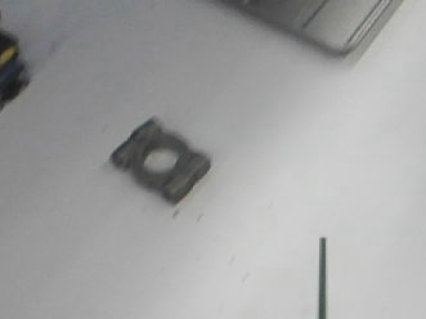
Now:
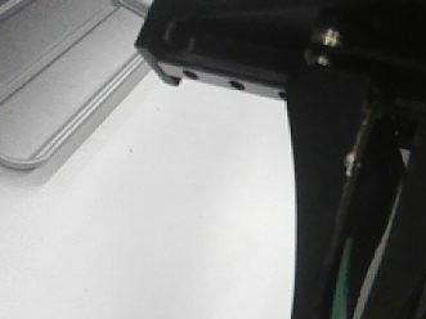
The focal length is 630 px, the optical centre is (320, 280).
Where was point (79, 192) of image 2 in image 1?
[380, 68]
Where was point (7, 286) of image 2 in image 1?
[333, 138]
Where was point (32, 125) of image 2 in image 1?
[347, 18]
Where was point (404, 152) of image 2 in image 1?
out of view
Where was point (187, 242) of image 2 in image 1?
out of view
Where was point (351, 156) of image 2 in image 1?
out of view
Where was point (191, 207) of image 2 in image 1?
out of view
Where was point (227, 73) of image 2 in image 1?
out of view
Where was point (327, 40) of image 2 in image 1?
out of view
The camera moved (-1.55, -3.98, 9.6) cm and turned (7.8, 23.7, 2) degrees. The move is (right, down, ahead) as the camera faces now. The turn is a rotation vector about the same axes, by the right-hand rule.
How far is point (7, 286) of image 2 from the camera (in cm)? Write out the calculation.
Same point in image 1: (333, 138)
Lens distortion: small
With the camera's turn undone = (333, 138) rotated by (-7.8, -23.7, -2) degrees = (57, 224)
Shift in y = 224 − 286 = -62 px
Pixels from centre = 224 − 280 = -56 px
Depth = (focal length × move down − pixels from centre × move ahead) ÷ shift = (630 × (-3.98) − (-56) × 9.6) ÷ (-62) = (-2507.4 − (-537.6)) ÷ (-62) = -1969.8 ÷ (-62) = 31.8 cm
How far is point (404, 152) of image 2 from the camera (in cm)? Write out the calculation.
Same point in image 1: out of view, so can't triangulate
Estimated depth ≈ 16.0 cm
